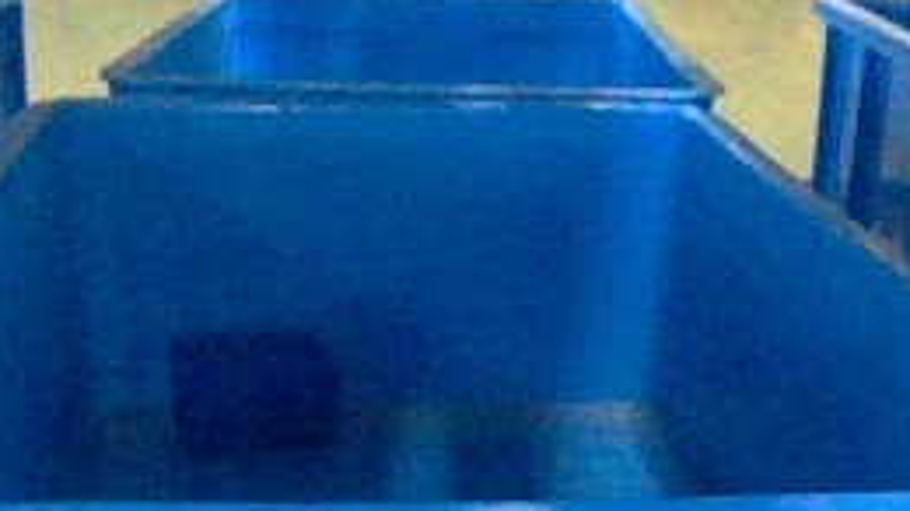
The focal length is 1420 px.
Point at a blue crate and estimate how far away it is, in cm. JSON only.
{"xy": [257, 43], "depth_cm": 106.4}
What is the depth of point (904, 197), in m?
0.894
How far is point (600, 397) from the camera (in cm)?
74.4
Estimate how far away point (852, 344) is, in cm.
47.5
